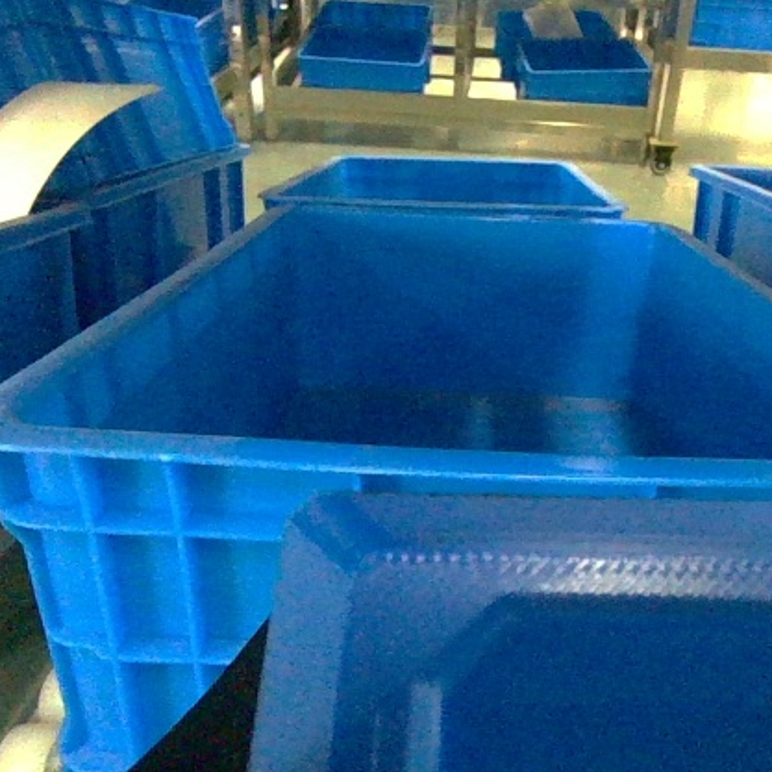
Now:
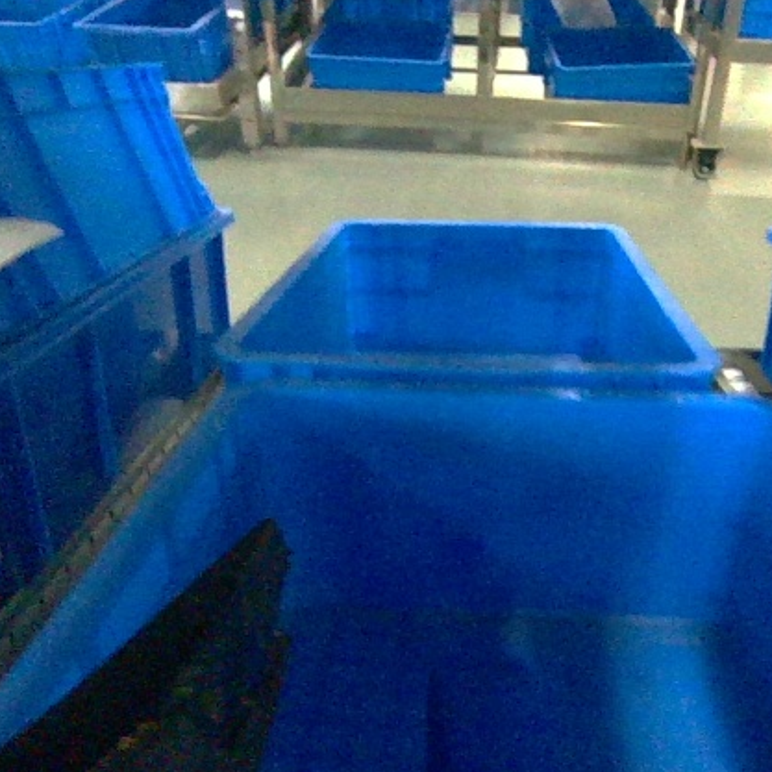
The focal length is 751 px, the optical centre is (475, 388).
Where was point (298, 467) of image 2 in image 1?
[323, 271]
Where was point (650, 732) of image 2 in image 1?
[575, 447]
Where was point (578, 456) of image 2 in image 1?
[525, 262]
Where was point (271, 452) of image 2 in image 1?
[303, 257]
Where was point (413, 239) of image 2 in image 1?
[400, 172]
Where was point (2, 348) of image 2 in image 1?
[103, 187]
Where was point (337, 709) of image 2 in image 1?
[351, 434]
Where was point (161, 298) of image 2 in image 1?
[198, 199]
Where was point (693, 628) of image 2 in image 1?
[610, 404]
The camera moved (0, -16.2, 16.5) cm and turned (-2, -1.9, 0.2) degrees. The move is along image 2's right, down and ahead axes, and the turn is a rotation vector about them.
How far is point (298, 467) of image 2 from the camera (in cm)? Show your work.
Match in image 1: (323, 271)
Lens distortion: small
Corrected for the turn = (323, 271) rotated by (2, 1.9, -0.2) degrees = (347, 245)
Parallax in y = 245 - 467 = -222 px
Pixels from centre = 245 - 388 = -143 px
Depth = (focal length × move down - pixels from centre × move ahead) / parallax = (751 × (-16.2) - (-143) × 16.5) / (-222) = (-12166.2 - (-2359.5)) / (-222) = -9806.7 / (-222) = 44.2 cm
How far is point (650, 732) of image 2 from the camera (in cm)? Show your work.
Match in image 1: (575, 447)
Lens distortion: small
Corrected for the turn = (575, 447) rotated by (2, 1.9, -0.2) degrees = (600, 421)
Parallax in y = 421 - 732 = -311 px
Pixels from centre = 421 - 388 = 33 px
Depth = (focal length × move down - pixels from centre × move ahead) / parallax = (751 × (-16.2) - 33 × 16.5) / (-311) = (-12166.2 - 544.5) / (-311) = -12710.7 / (-311) = 40.9 cm
